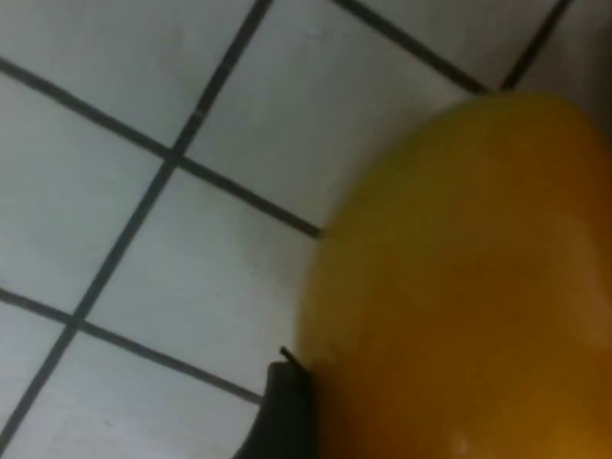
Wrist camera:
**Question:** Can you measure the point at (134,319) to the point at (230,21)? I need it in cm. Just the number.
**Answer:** 6.3

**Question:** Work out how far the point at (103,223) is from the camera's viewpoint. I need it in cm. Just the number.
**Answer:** 13.5

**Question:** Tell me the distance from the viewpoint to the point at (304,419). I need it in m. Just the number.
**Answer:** 0.093

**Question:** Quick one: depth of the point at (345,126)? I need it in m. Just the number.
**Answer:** 0.143

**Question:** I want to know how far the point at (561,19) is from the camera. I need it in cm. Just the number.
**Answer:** 14.8

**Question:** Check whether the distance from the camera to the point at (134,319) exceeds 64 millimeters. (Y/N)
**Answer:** Y

